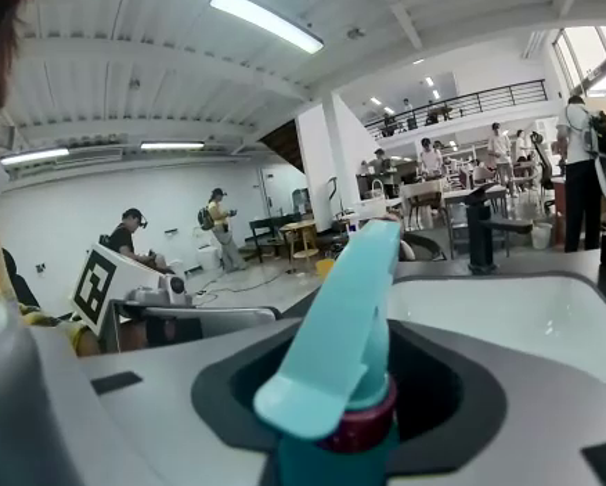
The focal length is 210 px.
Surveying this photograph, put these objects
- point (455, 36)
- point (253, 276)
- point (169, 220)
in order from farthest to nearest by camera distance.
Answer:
point (169, 220) > point (253, 276) > point (455, 36)

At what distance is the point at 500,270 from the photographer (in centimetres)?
35.7

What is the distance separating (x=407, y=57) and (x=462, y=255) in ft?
8.939

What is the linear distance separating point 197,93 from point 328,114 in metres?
2.062

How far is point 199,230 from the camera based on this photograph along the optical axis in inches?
199.68

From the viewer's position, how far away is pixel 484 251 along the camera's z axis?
1.232ft

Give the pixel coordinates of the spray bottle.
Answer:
(341, 351)

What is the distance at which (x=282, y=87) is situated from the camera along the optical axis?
8.889 feet

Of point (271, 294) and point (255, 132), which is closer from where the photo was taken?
point (271, 294)

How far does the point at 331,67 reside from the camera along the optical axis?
2.450 metres

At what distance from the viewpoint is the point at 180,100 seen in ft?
8.769

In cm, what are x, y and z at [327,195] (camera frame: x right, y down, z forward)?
(47.1, -94.3, 410.7)

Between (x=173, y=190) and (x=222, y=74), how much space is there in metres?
3.407

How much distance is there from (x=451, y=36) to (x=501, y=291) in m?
3.102

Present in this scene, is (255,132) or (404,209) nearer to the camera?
(404,209)

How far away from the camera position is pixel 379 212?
2.340m

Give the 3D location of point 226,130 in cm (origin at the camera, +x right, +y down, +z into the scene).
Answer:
(-165.1, -222.6, 392.0)

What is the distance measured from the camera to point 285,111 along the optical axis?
3453 millimetres
